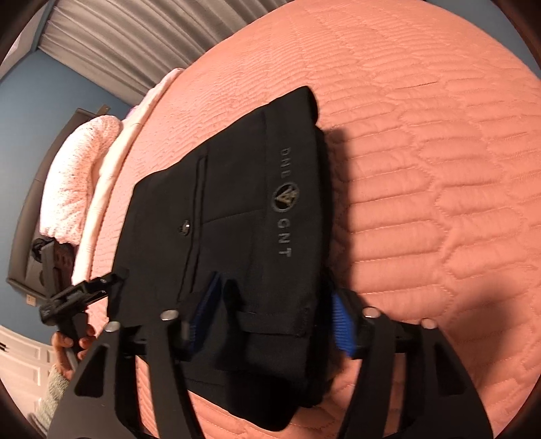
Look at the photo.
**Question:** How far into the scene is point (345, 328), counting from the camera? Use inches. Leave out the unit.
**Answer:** 2.8

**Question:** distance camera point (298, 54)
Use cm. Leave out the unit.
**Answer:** 27.8

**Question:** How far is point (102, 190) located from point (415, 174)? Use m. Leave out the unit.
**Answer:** 0.926

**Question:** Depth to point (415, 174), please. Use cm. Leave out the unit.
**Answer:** 12.3

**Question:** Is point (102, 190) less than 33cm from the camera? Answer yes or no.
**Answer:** no

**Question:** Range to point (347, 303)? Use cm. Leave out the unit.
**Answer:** 7.9

